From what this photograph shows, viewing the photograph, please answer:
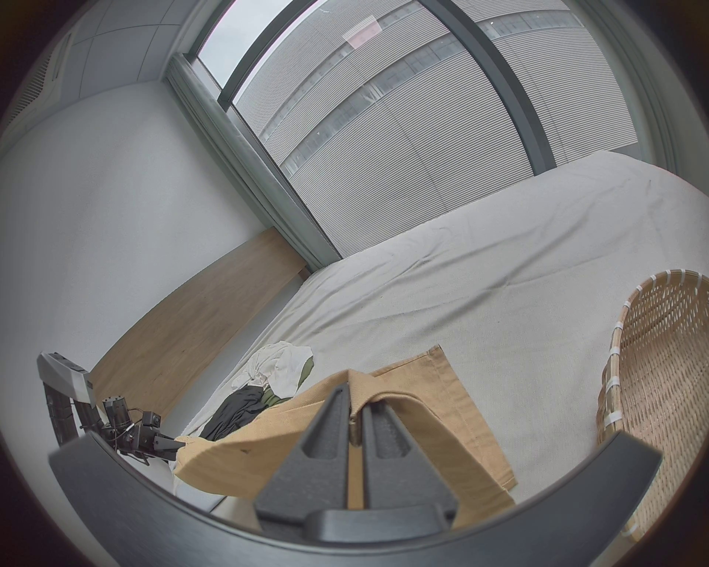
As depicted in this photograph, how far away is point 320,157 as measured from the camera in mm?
1046

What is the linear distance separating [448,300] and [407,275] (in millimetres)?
205

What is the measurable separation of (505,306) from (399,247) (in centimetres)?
60.5

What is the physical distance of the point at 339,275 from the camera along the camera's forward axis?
100.6 centimetres

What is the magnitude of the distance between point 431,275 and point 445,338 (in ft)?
0.732

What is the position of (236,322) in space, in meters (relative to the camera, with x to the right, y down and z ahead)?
(-0.639, 0.209, 0.931)

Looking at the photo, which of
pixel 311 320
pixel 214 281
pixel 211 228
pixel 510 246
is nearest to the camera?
pixel 510 246

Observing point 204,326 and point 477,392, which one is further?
point 204,326

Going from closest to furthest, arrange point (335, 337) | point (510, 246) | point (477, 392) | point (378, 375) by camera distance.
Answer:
1. point (477, 392)
2. point (378, 375)
3. point (510, 246)
4. point (335, 337)

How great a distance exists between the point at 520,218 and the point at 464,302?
36.3 cm

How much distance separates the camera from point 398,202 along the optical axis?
1.040 metres

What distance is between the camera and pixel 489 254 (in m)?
0.405

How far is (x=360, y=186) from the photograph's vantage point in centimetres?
107.4

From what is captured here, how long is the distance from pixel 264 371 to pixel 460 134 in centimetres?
130.5

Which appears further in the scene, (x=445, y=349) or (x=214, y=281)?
(x=214, y=281)

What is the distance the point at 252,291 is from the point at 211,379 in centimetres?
54.0

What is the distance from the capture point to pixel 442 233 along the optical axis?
679 millimetres

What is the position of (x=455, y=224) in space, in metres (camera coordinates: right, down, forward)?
(0.399, -0.235, 0.679)

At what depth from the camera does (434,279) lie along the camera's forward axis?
473 mm

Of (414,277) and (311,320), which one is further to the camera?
(311,320)

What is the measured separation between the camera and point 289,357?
524 millimetres

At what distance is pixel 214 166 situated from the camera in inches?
43.24

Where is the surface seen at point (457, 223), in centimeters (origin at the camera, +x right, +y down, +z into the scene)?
(40.4, -23.6, 67.2)
